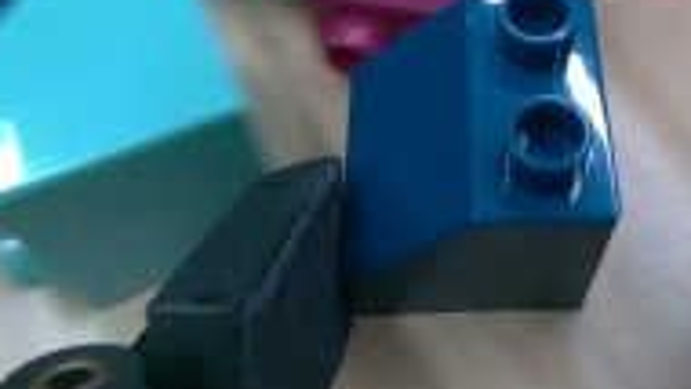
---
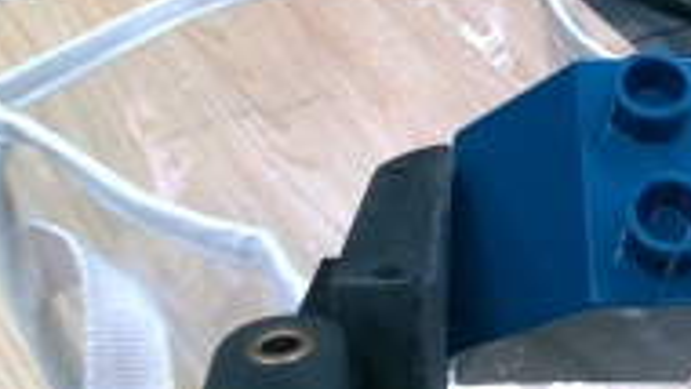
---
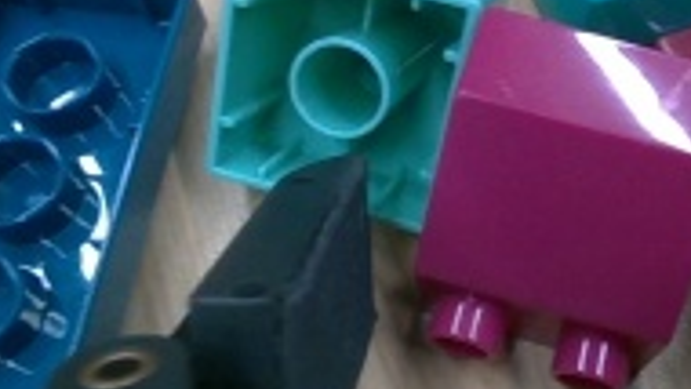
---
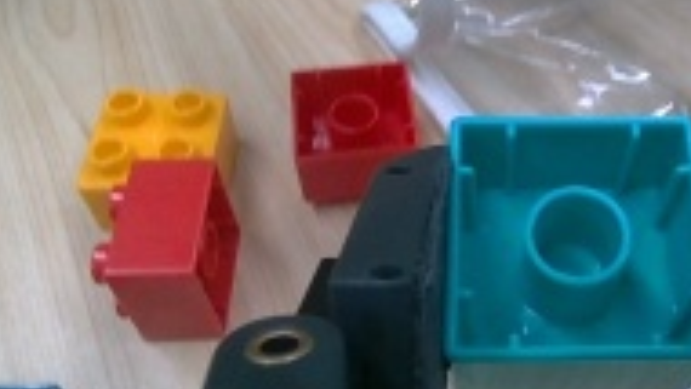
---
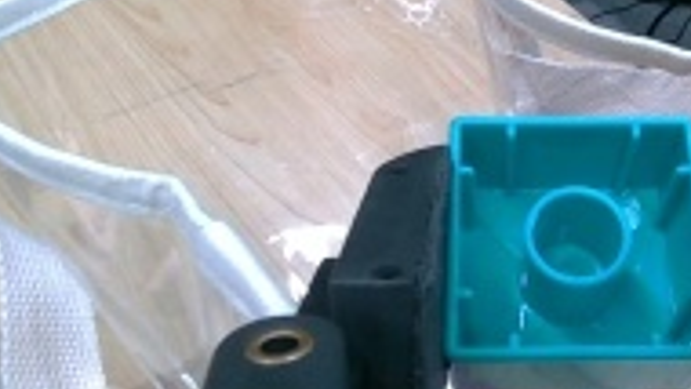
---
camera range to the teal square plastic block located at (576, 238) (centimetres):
9
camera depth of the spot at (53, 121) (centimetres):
44
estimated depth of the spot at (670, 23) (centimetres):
153
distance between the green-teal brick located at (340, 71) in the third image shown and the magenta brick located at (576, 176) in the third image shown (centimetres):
4
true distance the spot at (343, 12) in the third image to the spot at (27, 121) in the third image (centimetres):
4
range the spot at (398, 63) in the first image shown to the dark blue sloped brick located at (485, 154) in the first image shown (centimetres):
2
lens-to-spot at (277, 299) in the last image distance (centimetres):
12
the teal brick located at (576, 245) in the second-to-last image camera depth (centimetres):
9
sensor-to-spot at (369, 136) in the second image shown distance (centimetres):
45
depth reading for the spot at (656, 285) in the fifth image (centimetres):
9
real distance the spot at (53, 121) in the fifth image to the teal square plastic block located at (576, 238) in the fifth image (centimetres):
39
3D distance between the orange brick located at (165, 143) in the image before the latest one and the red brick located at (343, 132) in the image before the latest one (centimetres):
4
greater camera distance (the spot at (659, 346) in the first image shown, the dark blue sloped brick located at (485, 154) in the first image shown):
spot at (659, 346) in the first image shown
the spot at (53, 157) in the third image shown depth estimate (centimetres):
11
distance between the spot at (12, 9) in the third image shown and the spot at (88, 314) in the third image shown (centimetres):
5
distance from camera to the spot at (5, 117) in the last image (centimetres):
44
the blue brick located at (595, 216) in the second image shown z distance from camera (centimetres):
8
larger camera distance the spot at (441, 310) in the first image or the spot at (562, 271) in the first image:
spot at (441, 310) in the first image
